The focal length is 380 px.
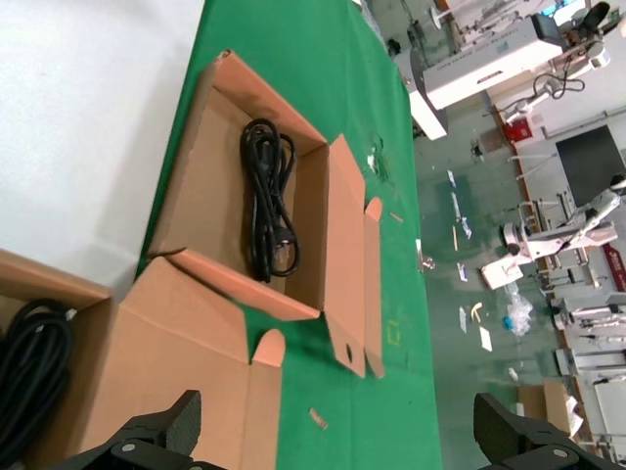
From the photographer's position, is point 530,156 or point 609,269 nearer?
point 609,269

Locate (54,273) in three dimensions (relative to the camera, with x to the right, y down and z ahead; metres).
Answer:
(-0.144, 0.020, 0.209)

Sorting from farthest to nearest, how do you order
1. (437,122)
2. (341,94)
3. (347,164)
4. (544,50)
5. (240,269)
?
(437,122), (544,50), (341,94), (347,164), (240,269)

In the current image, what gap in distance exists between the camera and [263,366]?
1.279 feet

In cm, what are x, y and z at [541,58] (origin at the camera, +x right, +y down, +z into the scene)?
(160.3, -126.9, 268.4)

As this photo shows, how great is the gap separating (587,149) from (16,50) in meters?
5.867

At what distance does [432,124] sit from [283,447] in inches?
121.79

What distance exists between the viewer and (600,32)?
2.633m

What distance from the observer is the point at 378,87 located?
879mm

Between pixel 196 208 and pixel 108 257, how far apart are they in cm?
10.6

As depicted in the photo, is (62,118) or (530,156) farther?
(530,156)

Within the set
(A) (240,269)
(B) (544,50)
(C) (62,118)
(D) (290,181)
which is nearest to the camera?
(C) (62,118)

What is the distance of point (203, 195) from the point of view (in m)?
0.385

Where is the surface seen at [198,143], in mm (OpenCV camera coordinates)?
(-120, -97, 394)

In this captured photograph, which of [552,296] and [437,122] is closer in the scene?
[437,122]

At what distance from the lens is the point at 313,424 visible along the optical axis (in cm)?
42.9

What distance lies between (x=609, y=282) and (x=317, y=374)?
5083 millimetres

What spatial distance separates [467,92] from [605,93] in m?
2.953

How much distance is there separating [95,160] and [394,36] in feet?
12.830

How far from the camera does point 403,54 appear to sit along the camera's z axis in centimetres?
293.5

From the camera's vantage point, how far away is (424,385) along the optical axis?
2.222 feet

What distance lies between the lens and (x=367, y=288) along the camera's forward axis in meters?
0.594

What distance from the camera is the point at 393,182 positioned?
81.3 cm
